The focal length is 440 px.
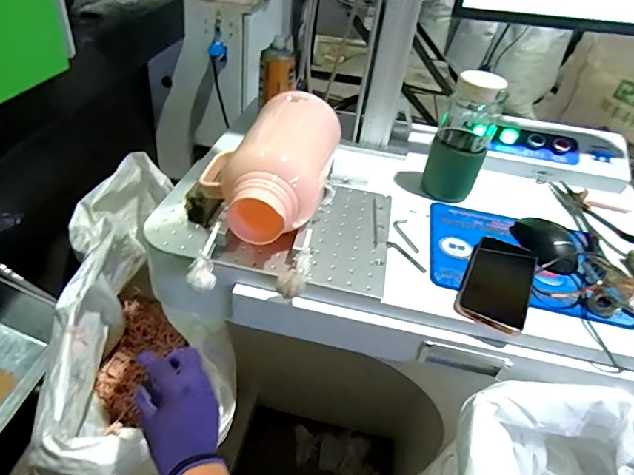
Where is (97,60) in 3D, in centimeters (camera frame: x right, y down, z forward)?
(-43.3, -35.0, 84.5)

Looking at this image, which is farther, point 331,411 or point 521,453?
point 331,411

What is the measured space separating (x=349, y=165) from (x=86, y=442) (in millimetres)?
584

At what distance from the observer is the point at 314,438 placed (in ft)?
3.431

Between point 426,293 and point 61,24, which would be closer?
point 426,293

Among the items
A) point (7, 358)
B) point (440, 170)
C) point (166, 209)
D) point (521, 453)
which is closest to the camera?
point (521, 453)

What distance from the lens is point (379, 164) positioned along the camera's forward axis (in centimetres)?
81.0

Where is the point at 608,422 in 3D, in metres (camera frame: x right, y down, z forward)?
(0.336, 0.215, 0.531)

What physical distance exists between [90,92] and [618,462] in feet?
3.402

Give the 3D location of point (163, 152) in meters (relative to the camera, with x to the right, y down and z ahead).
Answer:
(-0.521, -0.287, 1.463)

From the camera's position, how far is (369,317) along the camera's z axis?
0.566 meters

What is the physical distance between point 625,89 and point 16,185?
1243 mm

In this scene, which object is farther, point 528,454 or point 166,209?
point 166,209

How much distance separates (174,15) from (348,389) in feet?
3.640

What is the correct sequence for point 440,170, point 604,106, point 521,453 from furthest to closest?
point 604,106
point 440,170
point 521,453

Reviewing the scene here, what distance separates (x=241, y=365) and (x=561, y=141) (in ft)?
2.627

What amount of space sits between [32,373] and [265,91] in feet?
2.071

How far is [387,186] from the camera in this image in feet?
2.483

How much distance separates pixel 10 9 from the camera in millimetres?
543

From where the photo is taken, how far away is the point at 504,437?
1.640 feet

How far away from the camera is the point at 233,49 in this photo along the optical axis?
1.296 meters

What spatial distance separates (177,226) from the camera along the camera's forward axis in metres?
0.600

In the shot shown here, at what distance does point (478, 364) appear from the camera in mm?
569
